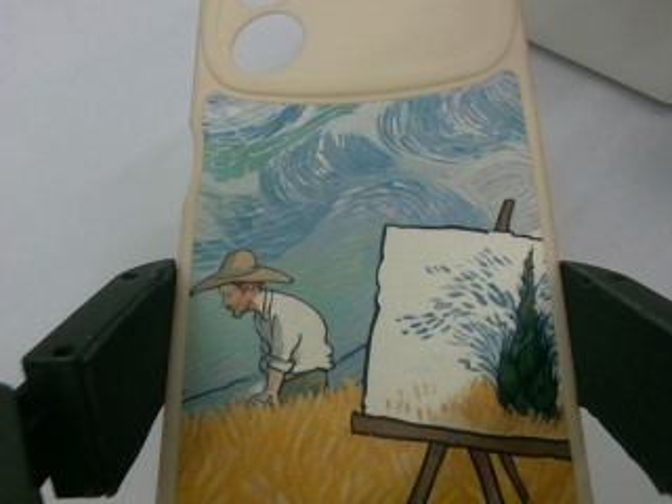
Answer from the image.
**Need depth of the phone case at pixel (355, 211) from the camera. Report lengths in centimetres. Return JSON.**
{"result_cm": 8.5}

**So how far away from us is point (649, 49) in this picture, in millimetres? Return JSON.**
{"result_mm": 214}

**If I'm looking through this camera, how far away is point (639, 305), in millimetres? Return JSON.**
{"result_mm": 72}

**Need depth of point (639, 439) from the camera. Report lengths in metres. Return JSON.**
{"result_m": 0.072}

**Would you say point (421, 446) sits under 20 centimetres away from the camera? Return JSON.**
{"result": true}

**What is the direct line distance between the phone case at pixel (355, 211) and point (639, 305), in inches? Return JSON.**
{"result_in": 1.9}

